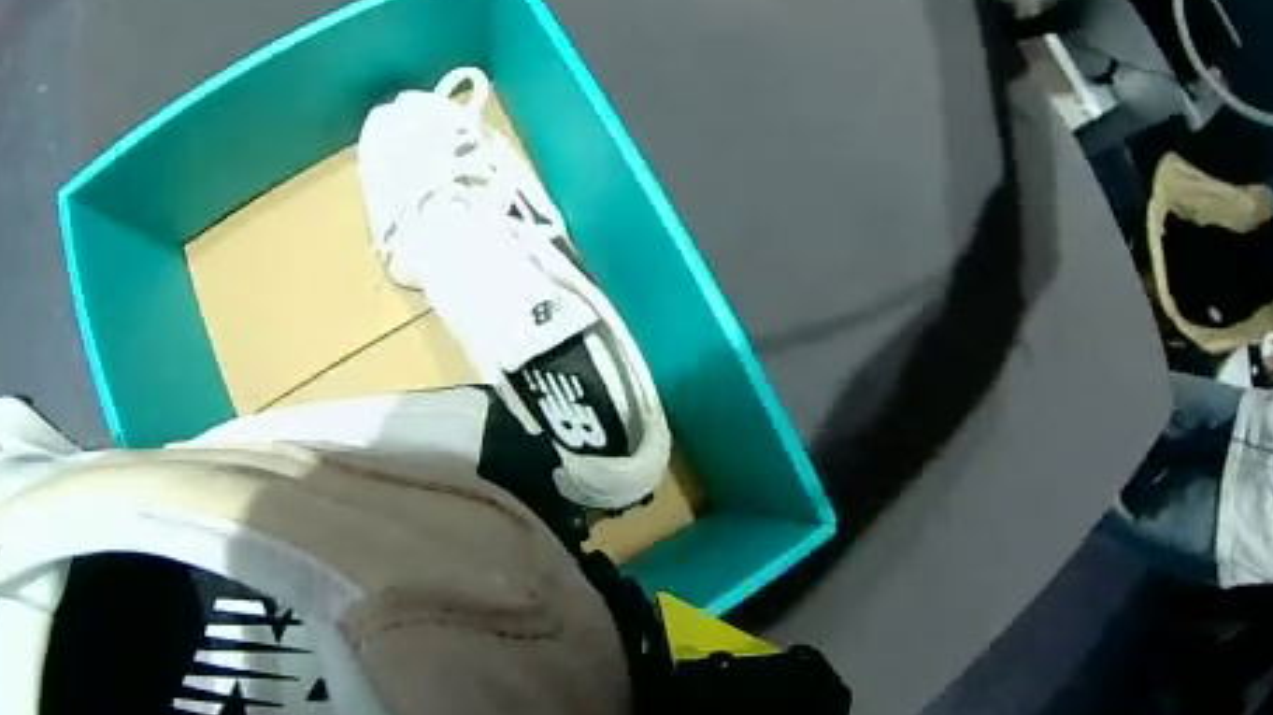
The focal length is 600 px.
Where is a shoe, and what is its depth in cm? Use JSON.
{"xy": [469, 231], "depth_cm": 29.5}
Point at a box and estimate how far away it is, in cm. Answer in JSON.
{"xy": [270, 119], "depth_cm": 29.1}
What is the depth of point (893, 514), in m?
0.441
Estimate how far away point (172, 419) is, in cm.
26.0
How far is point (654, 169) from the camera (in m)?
0.423
